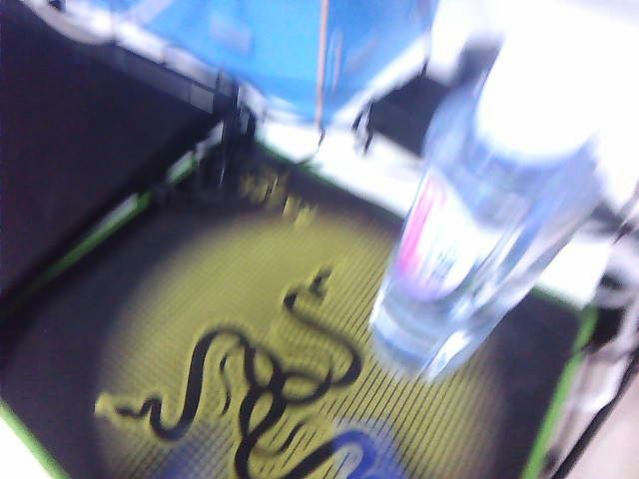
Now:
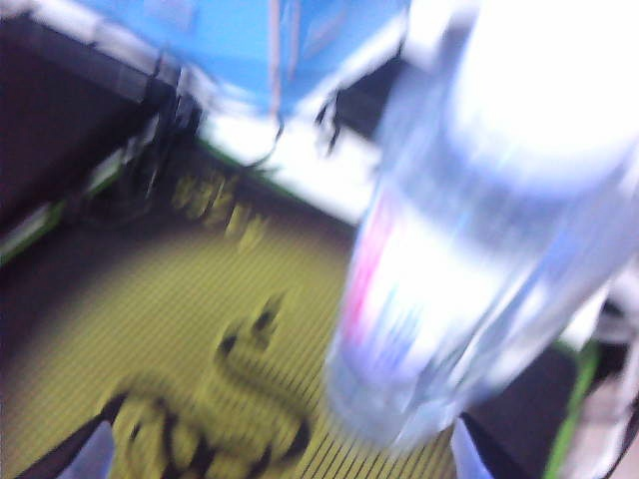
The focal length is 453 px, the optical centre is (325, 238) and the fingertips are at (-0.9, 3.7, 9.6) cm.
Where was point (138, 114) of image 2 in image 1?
[207, 122]
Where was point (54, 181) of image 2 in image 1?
[144, 174]
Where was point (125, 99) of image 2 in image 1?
[197, 109]
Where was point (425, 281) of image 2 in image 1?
[459, 230]
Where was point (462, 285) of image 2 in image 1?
[483, 233]
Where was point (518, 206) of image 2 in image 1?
[516, 179]
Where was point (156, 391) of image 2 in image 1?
[237, 332]
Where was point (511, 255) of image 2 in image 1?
[511, 212]
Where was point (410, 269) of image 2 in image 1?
[449, 223]
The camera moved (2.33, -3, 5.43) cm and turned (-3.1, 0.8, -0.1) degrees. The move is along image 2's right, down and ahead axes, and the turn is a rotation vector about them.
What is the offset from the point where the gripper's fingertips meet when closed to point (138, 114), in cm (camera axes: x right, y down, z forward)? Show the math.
Match in image 1: (207, 122)
Lens distortion: small
With the camera's turn undone = (207, 122) rotated by (3.1, -0.8, 0.1) degrees = (199, 95)
Shift in x = 199 − 138 = 61 px
Pixels from centre = 199 − 325 = -126 px
Depth = (focal length × move right − pixels from centre × move ahead) / shift = (453 × 2.33 − (-126) × 5.43) / 61 = (1055.49 − (-684.18)) / 61 = 1739.67 / 61 = 28.5 cm
Right of the camera = (x − centre x) × depth / focal length = (138 − 325) × 28.5 / 453 = -11.8 cm
Down from the camera = (y − centre y) × depth / focal length = (114 − 238) × 28.5 / 453 = -7.8 cm
Offset = (right, down, depth) − fingertips = (-11.8, -7.8, 28.5) − (-0.9, 3.7, 9.6) = (-10.9, -11.5, 18.9) cm
Between the fingers? no
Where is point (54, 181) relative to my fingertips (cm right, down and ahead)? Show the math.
Match in image 1: (144, 174)
Lens distortion: small
With the camera's turn undone = (144, 174) rotated by (3.1, -0.8, 0.1) degrees = (135, 148)
Shift in x = 135 − 54 = 81 px
Pixels from centre = 135 − 325 = -190 px
Depth = (focal length × move right − pixels from centre × move ahead) / shift = (453 × 2.33 − (-190) × 5.43) / 81 = (1055.49 − (-1031.7)) / 81 = 2087.19 / 81 = 25.8 cm
Right of the camera = (x − centre x) × depth / focal length = (54 − 325) × 25.8 / 453 = -15.4 cm
Down from the camera = (y − centre y) × depth / focal length = (181 − 238) × 25.8 / 453 = -3.2 cm
Offset = (right, down, depth) − fingertips = (-15.4, -3.2, 25.8) − (-0.9, 3.7, 9.6) = (-14.5, -6.9, 16.2) cm
Between the fingers? no
